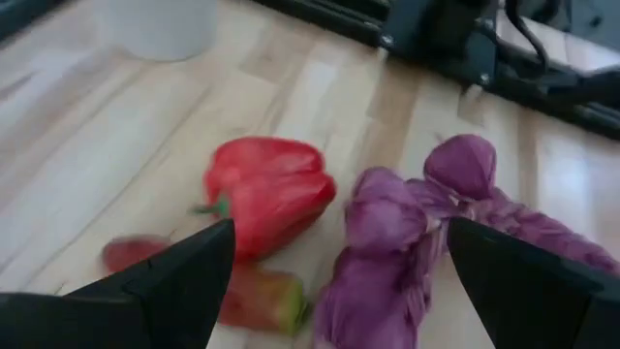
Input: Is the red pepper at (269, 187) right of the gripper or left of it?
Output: Left.
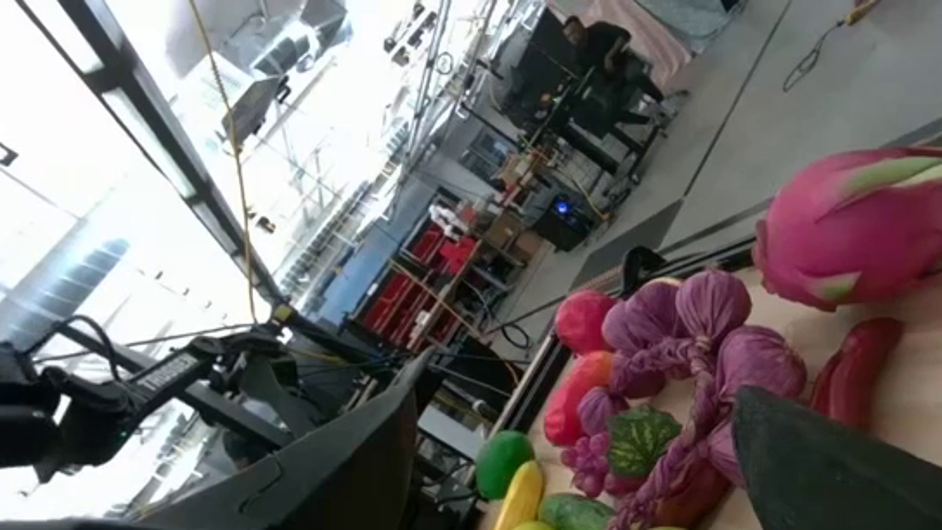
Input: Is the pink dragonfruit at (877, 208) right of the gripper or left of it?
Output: Right.
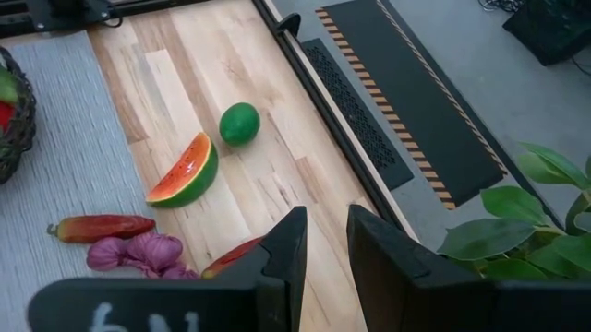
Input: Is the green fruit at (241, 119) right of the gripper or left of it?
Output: Left.
